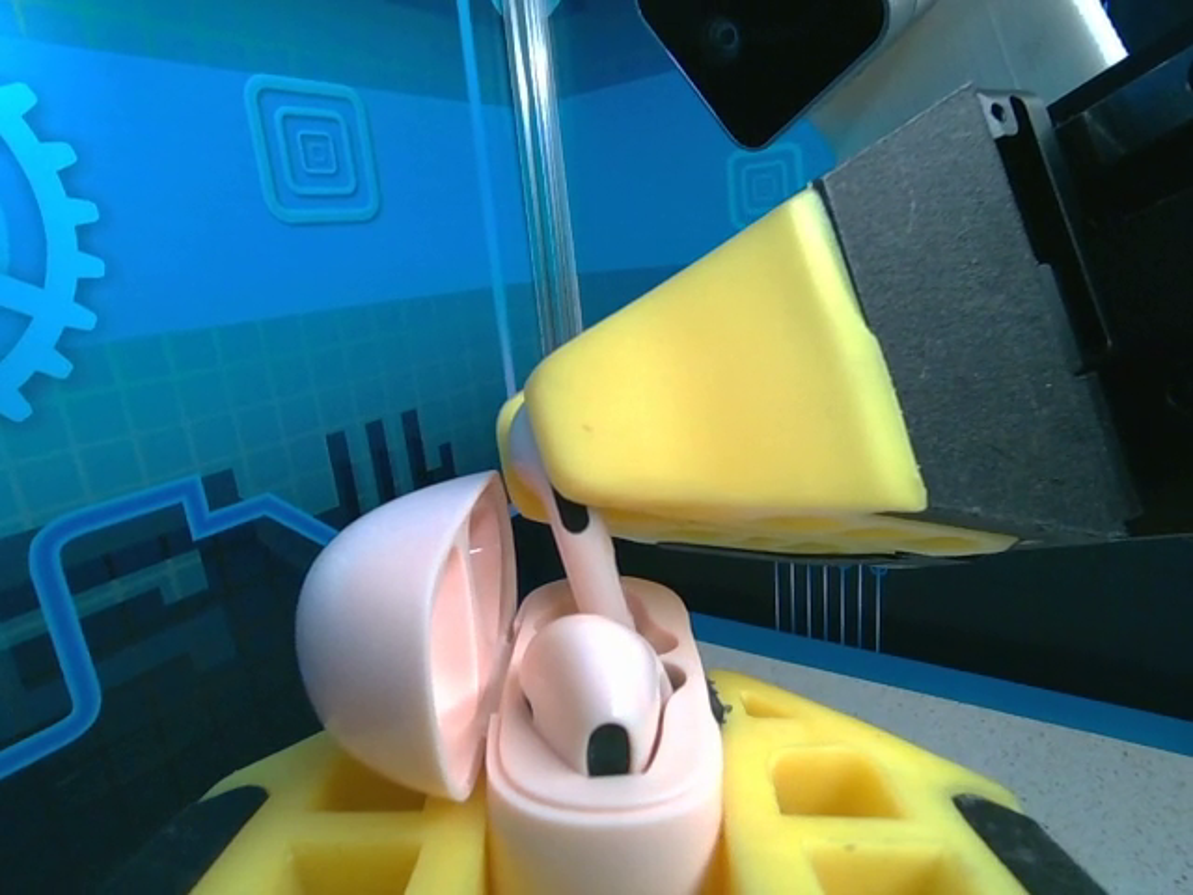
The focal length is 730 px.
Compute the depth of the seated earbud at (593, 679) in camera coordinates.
The camera is 6.0 centimeters from the seated earbud at (593, 679).

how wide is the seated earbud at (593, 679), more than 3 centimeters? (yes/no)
No

